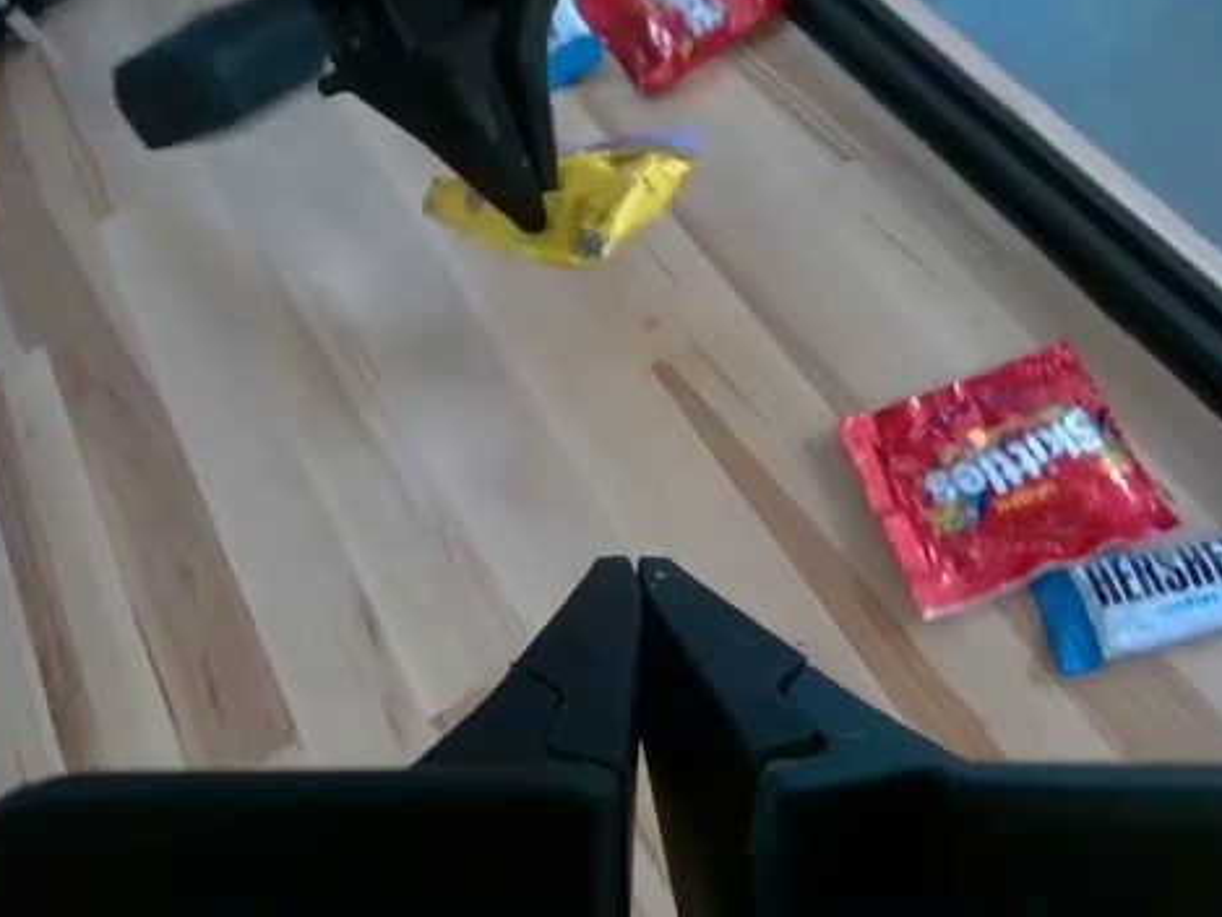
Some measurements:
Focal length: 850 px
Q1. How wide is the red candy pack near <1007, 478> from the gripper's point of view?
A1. About 81 millimeters

